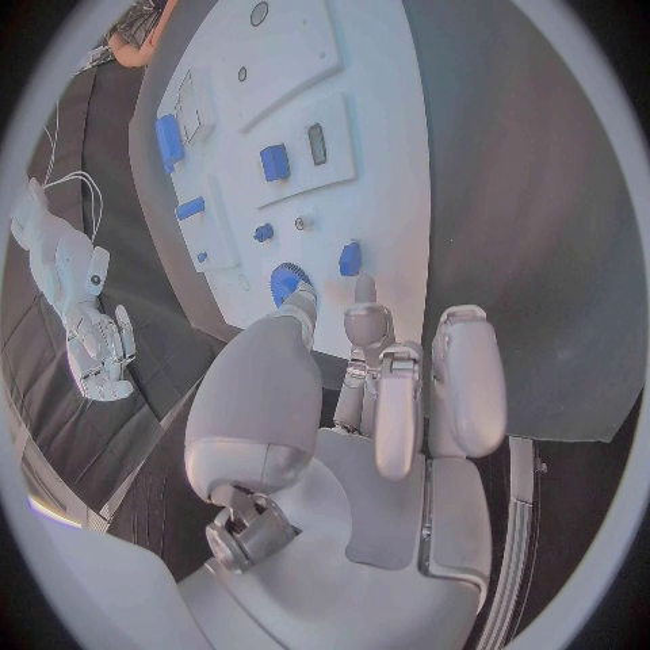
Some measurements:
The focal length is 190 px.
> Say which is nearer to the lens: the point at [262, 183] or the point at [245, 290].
the point at [262, 183]
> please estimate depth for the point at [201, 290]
roughly 38.9 cm
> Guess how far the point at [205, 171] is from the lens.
roughly 18.0 cm
